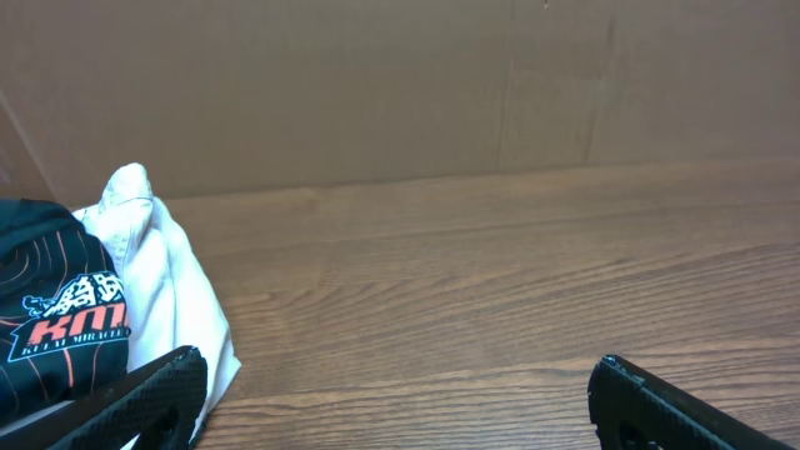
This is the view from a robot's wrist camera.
* **forward fingertip travel left to the white garment seen at (x=173, y=305):** 0.18 metres
* **TCP to the black cloth seen at (x=65, y=330) along tool axis:** 0.10 metres
* **the black cloth seen at (x=65, y=330) L-R distance from jaws:** left by 0.18 metres
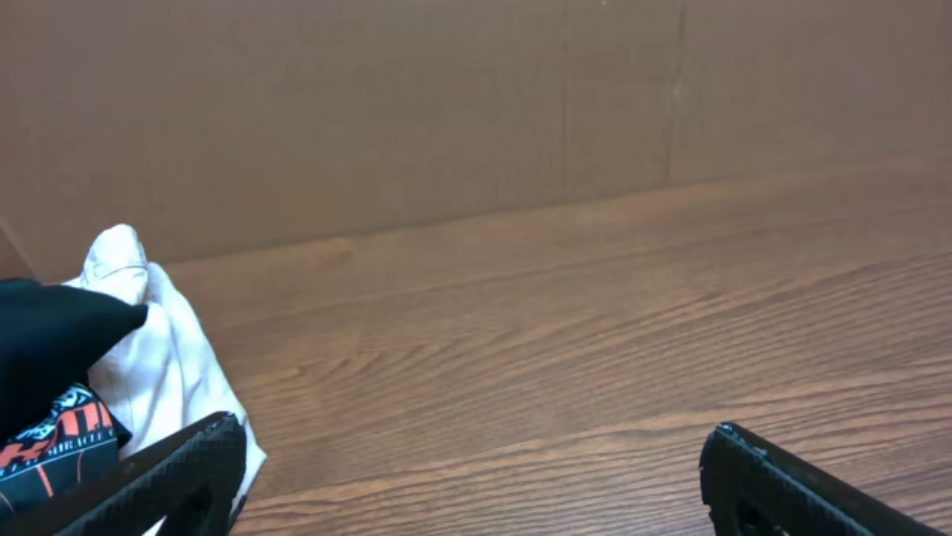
* **forward fingertip travel left to the black cloth seen at (x=64, y=322):** 0.13 metres
* **TCP to the white garment seen at (x=156, y=378) along tool axis:** 0.17 metres
* **the white garment seen at (x=156, y=378) L-R distance from jaws:** left by 0.20 metres
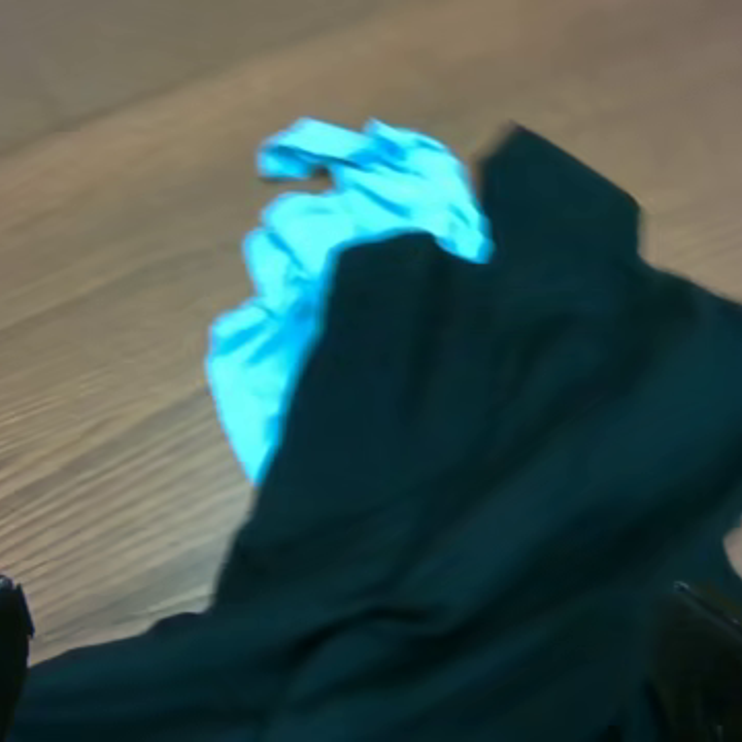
* **forward fingertip travel left to the black cloth seen at (x=547, y=409):** 0.25 metres
* **the black cloth seen at (x=547, y=409) L-R distance from jaws:** right by 0.11 metres
